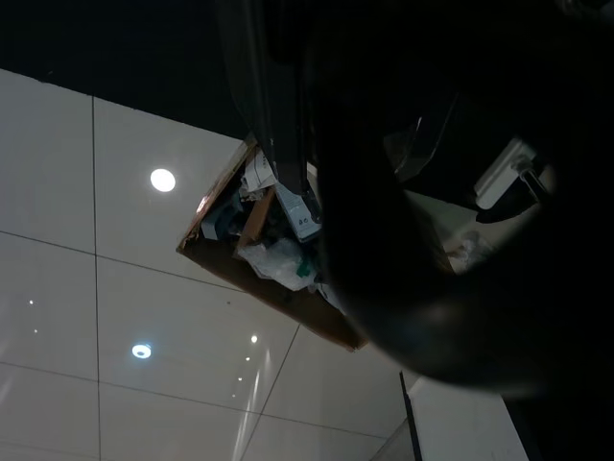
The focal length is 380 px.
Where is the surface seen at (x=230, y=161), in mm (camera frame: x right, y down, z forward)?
(-150, -140, 724)

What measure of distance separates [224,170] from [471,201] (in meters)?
0.512

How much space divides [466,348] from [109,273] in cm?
97.8

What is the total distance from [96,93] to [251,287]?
446 millimetres

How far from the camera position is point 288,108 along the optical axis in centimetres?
7.2

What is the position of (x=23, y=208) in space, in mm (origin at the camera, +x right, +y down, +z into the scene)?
(-605, -55, 792)

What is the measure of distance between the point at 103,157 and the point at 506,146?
2.568ft

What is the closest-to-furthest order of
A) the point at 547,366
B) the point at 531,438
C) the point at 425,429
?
the point at 547,366
the point at 531,438
the point at 425,429

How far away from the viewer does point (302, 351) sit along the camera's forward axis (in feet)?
3.388

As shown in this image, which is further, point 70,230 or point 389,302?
point 70,230

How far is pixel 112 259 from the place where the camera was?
866 mm

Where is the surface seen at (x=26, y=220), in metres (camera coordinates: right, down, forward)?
(-0.609, -0.031, 0.806)

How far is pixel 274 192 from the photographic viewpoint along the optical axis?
66.1 centimetres

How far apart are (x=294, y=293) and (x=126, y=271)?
0.410 metres

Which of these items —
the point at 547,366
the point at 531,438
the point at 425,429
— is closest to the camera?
the point at 547,366

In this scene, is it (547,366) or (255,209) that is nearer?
(547,366)

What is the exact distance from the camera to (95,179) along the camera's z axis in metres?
0.763

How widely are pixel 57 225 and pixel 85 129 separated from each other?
244mm

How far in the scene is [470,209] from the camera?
0.808 metres

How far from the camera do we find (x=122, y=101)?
678mm

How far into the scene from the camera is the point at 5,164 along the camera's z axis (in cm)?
73.6

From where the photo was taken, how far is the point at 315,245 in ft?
2.156
